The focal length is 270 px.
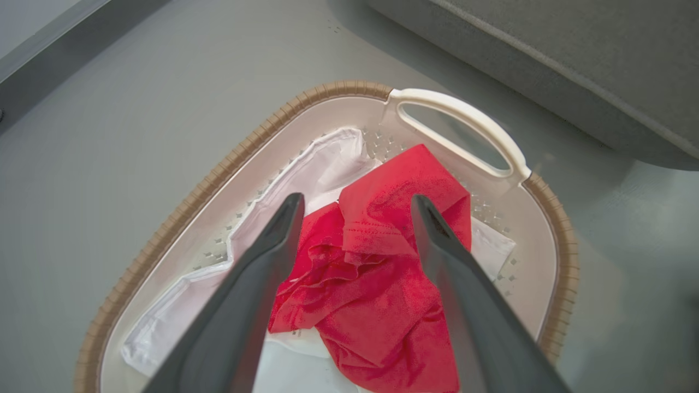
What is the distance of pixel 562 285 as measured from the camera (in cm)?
16.8

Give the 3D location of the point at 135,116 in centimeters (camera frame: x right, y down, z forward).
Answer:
(-30.3, -12.4, 35.1)

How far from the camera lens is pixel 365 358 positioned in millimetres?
202

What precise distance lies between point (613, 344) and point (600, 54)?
32.7cm

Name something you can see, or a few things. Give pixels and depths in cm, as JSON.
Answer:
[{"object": "handle", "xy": [461, 113], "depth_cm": 18.1}, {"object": "grey seat", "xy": [546, 60], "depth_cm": 26.4}, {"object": "basket", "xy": [218, 170], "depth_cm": 17.9}, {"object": "white liner sheet", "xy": [327, 164], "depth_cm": 25.9}, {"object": "crumpled red garment", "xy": [376, 295], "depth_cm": 21.5}]

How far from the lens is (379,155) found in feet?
0.845

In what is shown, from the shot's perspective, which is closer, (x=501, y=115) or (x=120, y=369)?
(x=120, y=369)

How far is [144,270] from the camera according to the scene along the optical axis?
6.39 inches

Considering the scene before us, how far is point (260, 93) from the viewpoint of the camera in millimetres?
369

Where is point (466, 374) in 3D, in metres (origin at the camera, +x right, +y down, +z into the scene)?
(0.029, 0.044, 0.065)

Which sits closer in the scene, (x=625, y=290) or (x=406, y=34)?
(x=625, y=290)

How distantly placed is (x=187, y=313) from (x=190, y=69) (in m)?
0.354

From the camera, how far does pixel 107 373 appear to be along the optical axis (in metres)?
0.148

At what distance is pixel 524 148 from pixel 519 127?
34 mm

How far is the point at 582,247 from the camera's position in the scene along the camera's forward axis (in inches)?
12.84

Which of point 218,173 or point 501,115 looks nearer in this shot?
point 218,173

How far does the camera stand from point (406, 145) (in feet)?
0.770

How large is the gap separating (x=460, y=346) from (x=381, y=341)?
0.500 ft
